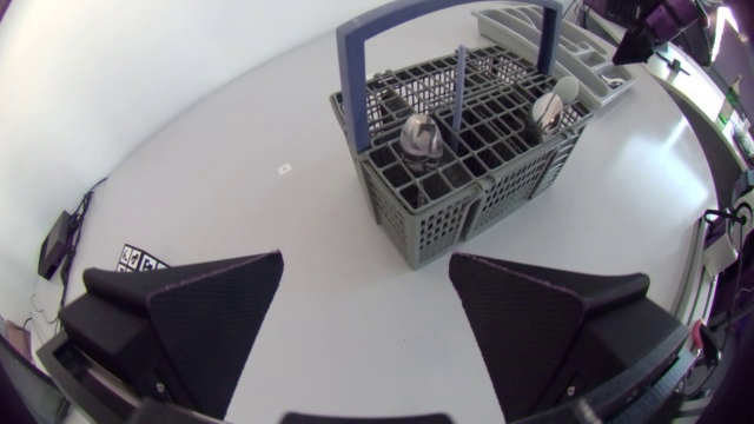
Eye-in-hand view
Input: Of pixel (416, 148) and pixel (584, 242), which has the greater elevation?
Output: Pixel (416, 148).
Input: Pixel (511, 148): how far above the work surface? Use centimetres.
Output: 11.5 centimeters.
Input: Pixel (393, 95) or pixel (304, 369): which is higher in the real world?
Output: Pixel (393, 95).
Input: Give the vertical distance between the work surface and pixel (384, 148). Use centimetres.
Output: 11.7 centimeters.
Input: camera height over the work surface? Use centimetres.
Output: 25.7 centimeters.
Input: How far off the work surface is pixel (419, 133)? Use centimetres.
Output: 13.3 centimeters.
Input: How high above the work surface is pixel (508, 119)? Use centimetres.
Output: 11.3 centimeters.
